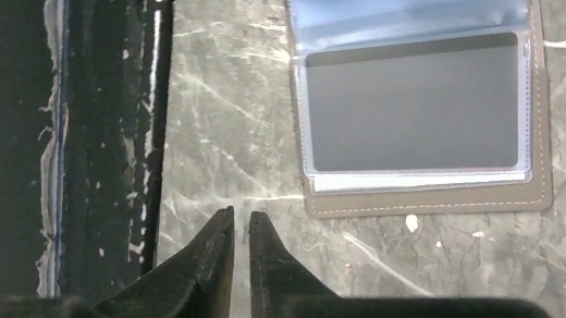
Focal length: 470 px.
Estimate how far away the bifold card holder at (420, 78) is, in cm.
19.6
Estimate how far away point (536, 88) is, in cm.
18.9
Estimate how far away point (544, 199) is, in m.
0.195
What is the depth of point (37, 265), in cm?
29.9
